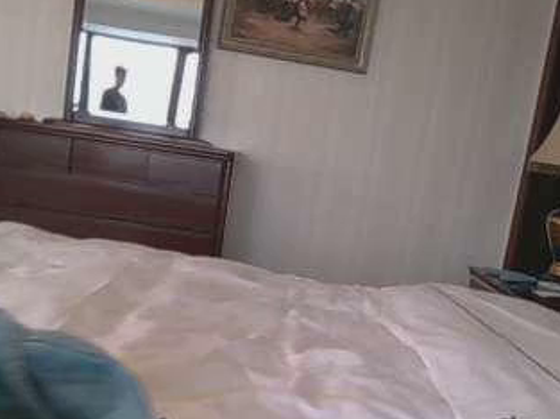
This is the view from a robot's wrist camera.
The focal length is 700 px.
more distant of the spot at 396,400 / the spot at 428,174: the spot at 428,174
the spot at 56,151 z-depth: 3.38 m
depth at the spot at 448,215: 3.96 m
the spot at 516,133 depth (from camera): 3.92 m
